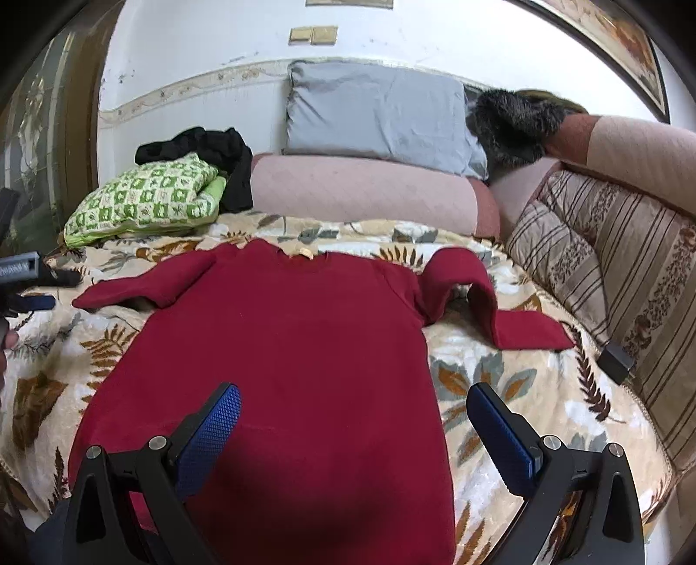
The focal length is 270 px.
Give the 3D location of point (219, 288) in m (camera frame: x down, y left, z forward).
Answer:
(-0.028, 0.192, 0.362)

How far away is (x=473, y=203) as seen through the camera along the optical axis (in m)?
0.65

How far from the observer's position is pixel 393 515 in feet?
0.47

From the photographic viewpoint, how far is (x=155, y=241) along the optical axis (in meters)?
0.50

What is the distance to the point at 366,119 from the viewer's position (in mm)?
649

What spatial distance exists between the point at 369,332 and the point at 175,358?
22.6cm

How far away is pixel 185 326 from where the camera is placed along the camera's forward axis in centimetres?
28.9

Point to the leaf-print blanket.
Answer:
[500, 391]

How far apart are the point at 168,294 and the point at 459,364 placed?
38.9cm

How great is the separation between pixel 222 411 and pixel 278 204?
2.087 ft

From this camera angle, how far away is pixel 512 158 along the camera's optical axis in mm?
661

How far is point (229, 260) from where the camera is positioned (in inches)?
16.71

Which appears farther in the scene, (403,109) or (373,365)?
(403,109)

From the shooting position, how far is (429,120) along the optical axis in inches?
25.58

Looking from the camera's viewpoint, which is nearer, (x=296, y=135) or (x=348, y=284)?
(x=348, y=284)

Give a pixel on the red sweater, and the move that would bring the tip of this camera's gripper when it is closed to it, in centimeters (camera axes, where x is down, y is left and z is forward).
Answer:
(283, 347), offset (0.7, 7.3, 15.6)

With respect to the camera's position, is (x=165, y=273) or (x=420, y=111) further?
(x=420, y=111)

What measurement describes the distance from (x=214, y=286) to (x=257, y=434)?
9.99 inches

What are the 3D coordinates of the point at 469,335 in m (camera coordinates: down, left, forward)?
(0.038, -0.162, 0.339)
